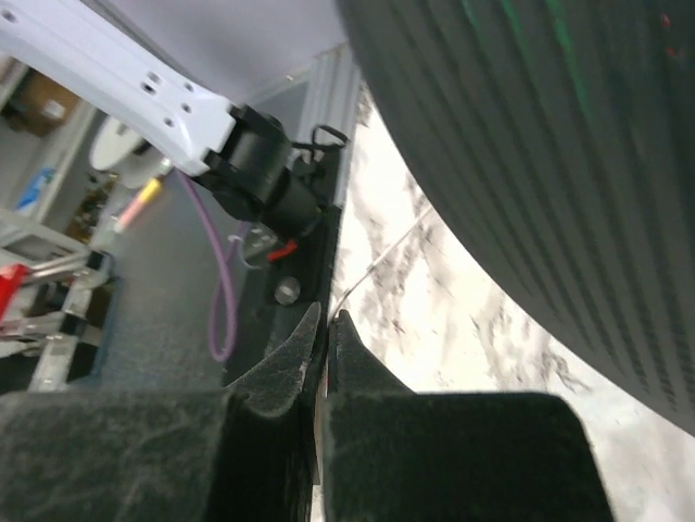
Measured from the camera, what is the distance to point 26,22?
0.902 ft

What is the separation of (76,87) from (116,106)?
28mm

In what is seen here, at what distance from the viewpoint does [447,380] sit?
32.3cm

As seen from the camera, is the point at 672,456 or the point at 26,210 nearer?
the point at 672,456

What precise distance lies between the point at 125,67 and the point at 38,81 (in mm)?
2233

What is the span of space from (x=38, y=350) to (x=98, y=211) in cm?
161.2

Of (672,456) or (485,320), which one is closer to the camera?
(672,456)

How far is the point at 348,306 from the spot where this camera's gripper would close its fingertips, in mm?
258

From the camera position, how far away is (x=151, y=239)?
682 millimetres

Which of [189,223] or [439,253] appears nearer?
[439,253]

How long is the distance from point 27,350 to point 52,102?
1.719 meters

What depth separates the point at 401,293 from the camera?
380mm

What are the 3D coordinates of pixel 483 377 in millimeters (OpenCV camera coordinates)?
(97, 83, 309)

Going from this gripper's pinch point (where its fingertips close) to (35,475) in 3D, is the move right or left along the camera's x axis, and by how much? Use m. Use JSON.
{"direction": "left", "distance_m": 0.017}

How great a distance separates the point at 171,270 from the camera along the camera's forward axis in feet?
2.004

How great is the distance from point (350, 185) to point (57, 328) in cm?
54.9

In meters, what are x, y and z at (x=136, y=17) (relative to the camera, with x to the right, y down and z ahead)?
(-0.309, -0.354, 0.606)

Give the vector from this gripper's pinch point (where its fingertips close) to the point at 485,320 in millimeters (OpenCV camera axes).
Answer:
(109, 24, 177)

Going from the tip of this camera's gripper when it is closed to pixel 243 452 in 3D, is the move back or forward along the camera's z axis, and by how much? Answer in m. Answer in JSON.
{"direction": "back", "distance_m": 0.105}

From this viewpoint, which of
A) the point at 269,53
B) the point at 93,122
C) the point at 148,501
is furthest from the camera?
the point at 93,122

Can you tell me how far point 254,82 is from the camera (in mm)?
690

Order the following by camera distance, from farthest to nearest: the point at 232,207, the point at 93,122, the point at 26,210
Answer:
the point at 93,122
the point at 26,210
the point at 232,207

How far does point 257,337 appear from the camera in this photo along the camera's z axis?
1.480 ft

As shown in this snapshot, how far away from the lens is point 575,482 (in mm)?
30

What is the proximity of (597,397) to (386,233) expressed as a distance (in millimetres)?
226

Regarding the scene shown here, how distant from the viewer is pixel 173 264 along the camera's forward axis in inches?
24.13

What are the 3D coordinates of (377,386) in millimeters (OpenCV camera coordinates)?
(5, 23, 81)
